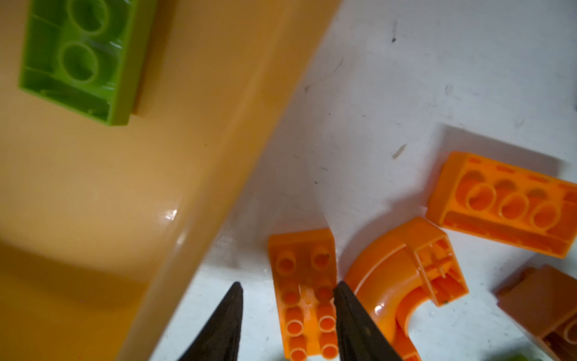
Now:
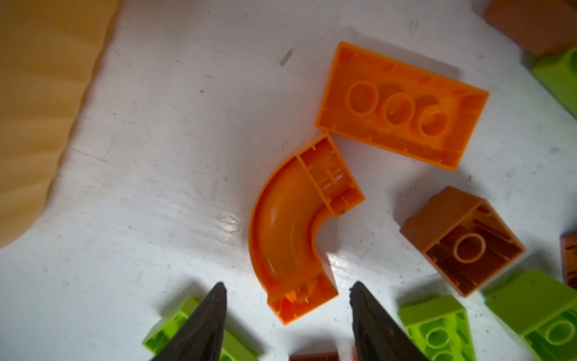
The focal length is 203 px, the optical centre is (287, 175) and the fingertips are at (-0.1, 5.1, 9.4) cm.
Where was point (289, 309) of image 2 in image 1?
out of view
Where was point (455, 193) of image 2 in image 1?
[560, 276]
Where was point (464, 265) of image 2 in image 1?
[570, 345]
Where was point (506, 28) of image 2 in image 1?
out of view
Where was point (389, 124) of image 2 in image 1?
[504, 219]
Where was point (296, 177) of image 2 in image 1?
[404, 263]
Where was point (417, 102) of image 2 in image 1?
[531, 201]
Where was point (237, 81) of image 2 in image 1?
[351, 173]
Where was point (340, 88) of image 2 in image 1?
[463, 191]
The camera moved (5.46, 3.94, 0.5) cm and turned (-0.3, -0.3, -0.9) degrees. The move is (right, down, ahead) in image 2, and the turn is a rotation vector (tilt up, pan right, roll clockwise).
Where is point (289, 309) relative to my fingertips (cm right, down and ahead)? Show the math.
Same point in image 1: out of view, so can't triangulate
Depth by eye ≈ 10.1 cm
Right of the camera ≈ 0.1 cm
Down from the camera ≈ 6.2 cm
Offset = (right, down, depth) - fingertips = (0.1, 6.2, 10.1) - (-0.1, 5.1, 9.4) = (0.2, 1.1, 0.7) cm
Between the fingers? maybe
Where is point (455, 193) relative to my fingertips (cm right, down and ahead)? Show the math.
Same point in image 1: (560, 276)
Lens distortion: small
Corrected for the turn = (560, 276) rotated by (0.3, 0.3, 0.9) degrees = (561, 280)
Parallax in x = 561 - 455 = 106 px
Pixels from centre = 561 - 287 = 274 px
Depth = (focal length · move right - pixels from centre · move ahead) / parallax = (203 · 5.46 - 274 · 0.5) / 106 = (1108.38 - 137) / 106 = 971.38 / 106 = 9.2 cm
Right of the camera = (x - centre x) · depth / focal length = (455 - 287) · 9.2 / 203 = 7.6 cm
Down from the camera = (y - centre y) · depth / focal length = (193 - 175) · 9.2 / 203 = 0.8 cm
Offset = (right, down, depth) - fingertips = (7.6, 0.8, 9.2) - (-0.1, 5.1, 9.4) = (7.7, -4.3, -0.2) cm
Between the fingers? no
